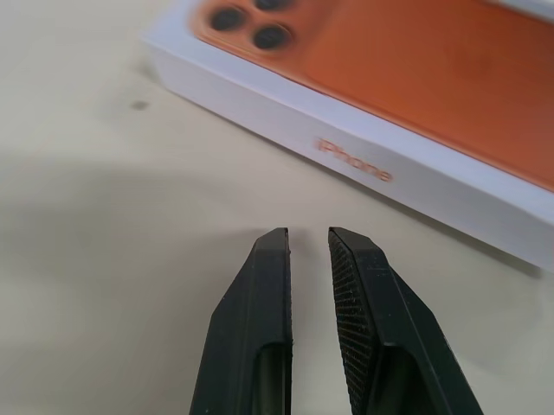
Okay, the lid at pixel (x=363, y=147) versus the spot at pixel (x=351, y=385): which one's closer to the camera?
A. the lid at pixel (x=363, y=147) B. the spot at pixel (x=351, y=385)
B
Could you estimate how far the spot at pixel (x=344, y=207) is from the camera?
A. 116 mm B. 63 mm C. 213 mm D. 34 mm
A
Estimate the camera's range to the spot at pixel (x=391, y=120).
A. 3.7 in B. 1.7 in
A
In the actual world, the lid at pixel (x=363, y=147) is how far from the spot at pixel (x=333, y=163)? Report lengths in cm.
1.4 cm
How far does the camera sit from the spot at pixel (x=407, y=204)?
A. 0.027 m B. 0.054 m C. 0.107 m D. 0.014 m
C
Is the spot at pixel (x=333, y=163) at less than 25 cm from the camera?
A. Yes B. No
A
